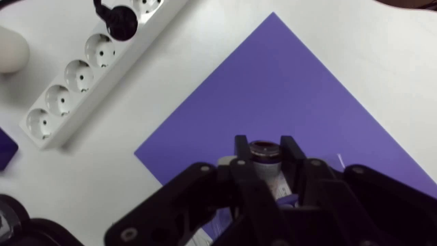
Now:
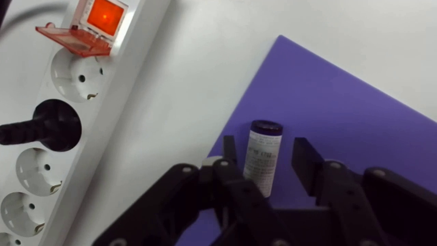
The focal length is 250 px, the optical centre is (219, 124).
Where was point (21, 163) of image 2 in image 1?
[89, 42]
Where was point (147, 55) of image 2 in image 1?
[188, 1]
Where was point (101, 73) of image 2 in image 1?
[159, 0]
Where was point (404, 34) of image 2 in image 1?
[344, 34]
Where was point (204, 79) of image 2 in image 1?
[219, 27]
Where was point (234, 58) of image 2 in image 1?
[241, 19]
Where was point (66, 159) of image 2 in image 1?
[118, 47]
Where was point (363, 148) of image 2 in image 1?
[303, 98]
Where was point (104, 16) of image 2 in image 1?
out of view
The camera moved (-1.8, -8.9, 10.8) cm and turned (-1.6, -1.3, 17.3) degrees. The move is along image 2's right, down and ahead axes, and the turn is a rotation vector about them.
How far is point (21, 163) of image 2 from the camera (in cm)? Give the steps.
In image 1: (89, 42)
Lens distortion: small
Without the rotation = (89, 42) rotated by (1.6, 1.3, -17.3) degrees = (76, 77)
Shift in y = 77 − 163 = -86 px
Pixels from centre = 77 − 124 = -47 px
Depth = (focal length × move down − pixels from centre × move ahead) / shift = (250 × (-8.9) − (-47) × 10.8) / (-86) = (-2225 − (-507.6)) / (-86) = -1717.4 / (-86) = 20.0 cm
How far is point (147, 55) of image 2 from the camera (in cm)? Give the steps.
In image 1: (188, 1)
Lens distortion: small
Without the rotation = (188, 1) rotated by (1.6, 1.3, -17.3) degrees = (157, 7)
Shift in y = 7 − 55 = -48 px
Pixels from centre = 7 − 124 = -117 px
Depth = (focal length × move down − pixels from centre × move ahead) / shift = (250 × (-8.9) − (-117) × 10.8) / (-48) = (-2225 − (-1263.6)) / (-48) = -961.4 / (-48) = 20.0 cm
